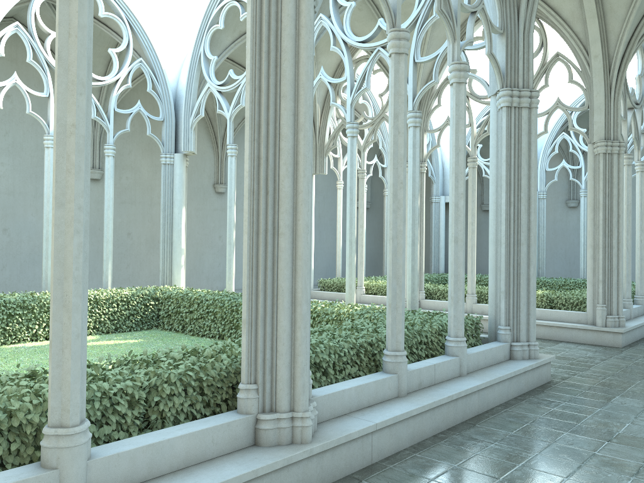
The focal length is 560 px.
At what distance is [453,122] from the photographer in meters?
6.62

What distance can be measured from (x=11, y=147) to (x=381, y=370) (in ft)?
42.3

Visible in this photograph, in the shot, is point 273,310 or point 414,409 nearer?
point 273,310

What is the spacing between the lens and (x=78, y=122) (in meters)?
3.16

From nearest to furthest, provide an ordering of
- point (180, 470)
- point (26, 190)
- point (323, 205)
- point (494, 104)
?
point (180, 470) → point (494, 104) → point (26, 190) → point (323, 205)

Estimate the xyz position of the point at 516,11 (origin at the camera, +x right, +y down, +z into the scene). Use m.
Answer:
(2.70, -3.19, 7.73)

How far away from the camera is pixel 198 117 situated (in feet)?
42.0

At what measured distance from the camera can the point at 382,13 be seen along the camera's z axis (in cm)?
1323

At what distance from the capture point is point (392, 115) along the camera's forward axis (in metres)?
5.65

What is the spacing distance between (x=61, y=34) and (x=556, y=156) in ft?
79.9

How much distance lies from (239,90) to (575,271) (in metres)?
17.9

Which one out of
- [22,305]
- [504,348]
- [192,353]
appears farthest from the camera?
[22,305]

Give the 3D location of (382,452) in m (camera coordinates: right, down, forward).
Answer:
(0.52, 1.83, 4.85)

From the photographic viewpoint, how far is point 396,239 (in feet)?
18.5

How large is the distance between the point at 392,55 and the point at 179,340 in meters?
6.99

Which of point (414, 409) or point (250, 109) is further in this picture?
point (414, 409)

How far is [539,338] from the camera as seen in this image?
1178cm

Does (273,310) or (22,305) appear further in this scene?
(22,305)

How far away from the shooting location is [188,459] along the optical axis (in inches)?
146

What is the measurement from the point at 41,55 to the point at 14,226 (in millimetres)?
5452

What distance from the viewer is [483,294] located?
13426 mm

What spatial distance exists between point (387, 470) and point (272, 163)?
267 centimetres

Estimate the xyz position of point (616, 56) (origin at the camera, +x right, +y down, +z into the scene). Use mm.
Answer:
(5816, -3656, 11009)
